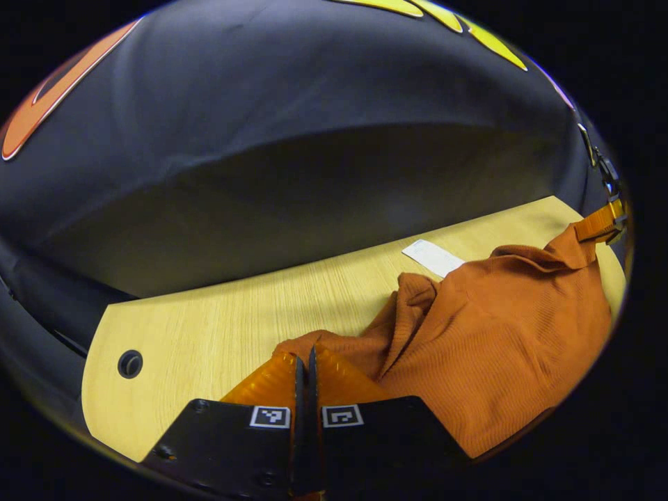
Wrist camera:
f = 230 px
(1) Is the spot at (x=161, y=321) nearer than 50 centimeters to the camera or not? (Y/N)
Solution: Y
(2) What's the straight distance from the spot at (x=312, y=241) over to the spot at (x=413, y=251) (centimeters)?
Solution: roughly 13.7 centimeters
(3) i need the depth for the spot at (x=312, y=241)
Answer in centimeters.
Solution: roughly 25.8 centimeters
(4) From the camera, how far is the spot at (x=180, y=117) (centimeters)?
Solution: roughly 10.4 centimeters
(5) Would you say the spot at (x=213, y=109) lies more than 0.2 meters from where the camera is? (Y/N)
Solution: N
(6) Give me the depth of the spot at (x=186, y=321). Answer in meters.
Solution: roughly 0.242 meters
